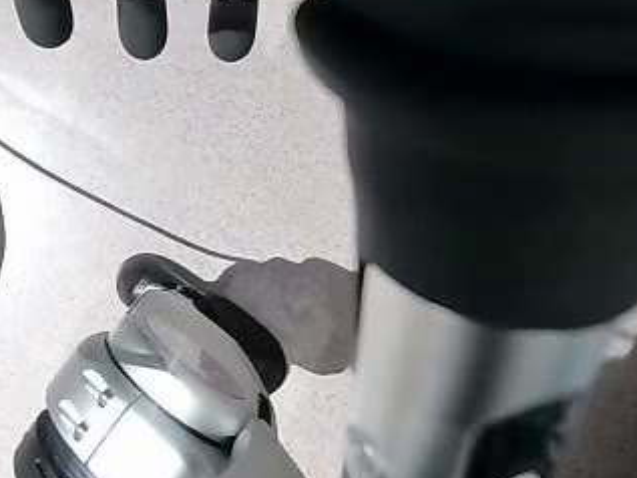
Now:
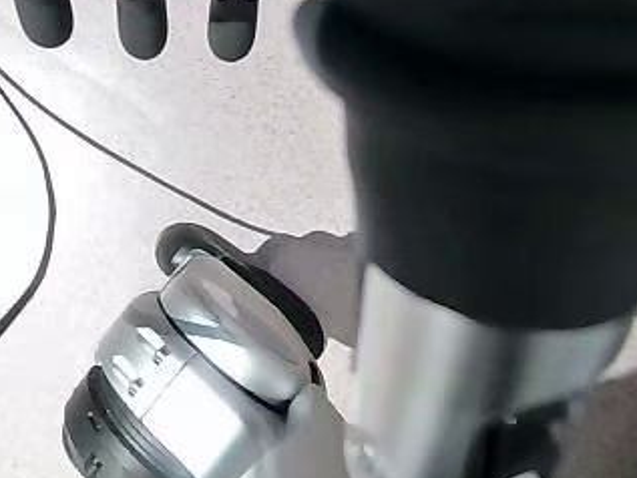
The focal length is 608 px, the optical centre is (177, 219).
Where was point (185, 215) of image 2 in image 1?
[146, 245]
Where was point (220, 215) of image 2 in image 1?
[182, 243]
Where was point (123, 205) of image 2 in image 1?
[83, 237]
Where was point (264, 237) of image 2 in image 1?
[226, 264]
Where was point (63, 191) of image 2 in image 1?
[17, 225]
